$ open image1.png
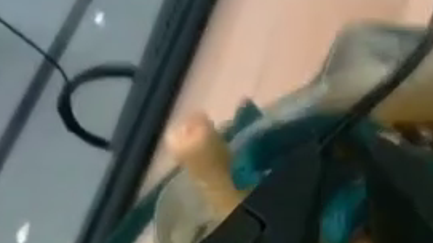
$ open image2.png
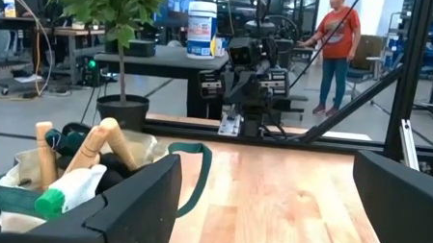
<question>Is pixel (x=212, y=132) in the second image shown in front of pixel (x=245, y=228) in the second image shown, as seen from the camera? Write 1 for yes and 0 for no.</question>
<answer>0</answer>
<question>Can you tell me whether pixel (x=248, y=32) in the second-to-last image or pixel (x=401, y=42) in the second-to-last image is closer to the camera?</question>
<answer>pixel (x=401, y=42) in the second-to-last image</answer>
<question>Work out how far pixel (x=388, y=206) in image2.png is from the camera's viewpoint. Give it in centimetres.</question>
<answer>8.5</answer>
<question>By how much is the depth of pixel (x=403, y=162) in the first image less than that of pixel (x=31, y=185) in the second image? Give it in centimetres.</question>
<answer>25.2</answer>
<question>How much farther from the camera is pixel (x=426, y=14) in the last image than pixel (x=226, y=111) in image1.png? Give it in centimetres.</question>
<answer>26.4</answer>
